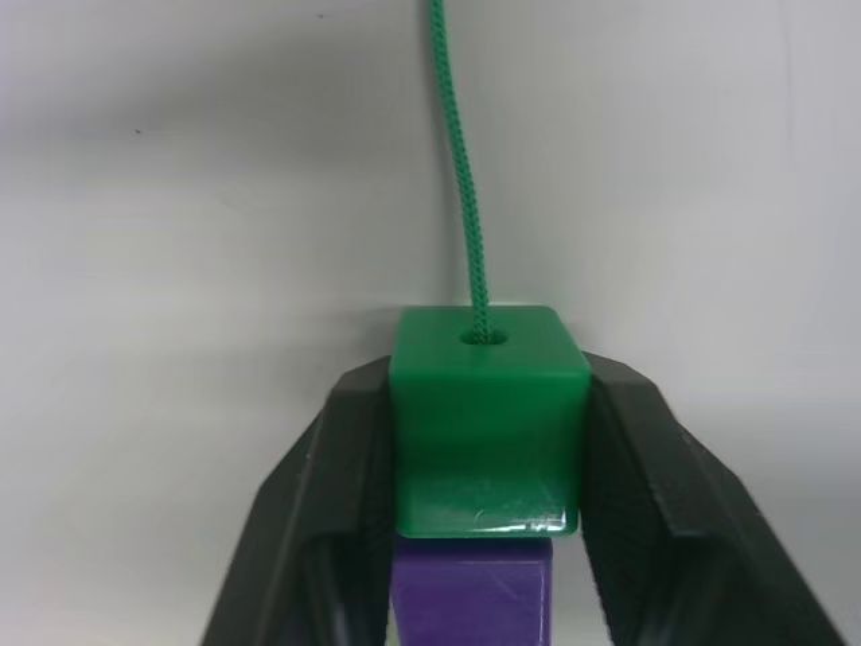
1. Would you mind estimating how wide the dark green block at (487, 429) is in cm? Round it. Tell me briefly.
3 cm or so.
